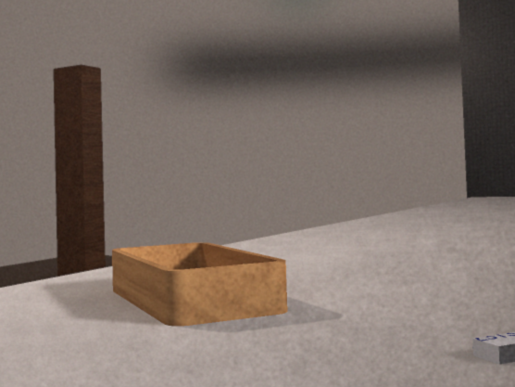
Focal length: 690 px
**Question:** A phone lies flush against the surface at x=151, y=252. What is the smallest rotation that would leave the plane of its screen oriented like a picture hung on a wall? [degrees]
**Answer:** 0

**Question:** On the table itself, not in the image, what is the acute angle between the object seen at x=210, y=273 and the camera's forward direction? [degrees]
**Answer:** 24

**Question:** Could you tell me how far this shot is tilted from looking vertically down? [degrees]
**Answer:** 88

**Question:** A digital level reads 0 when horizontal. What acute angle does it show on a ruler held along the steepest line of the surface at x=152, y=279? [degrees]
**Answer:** 90

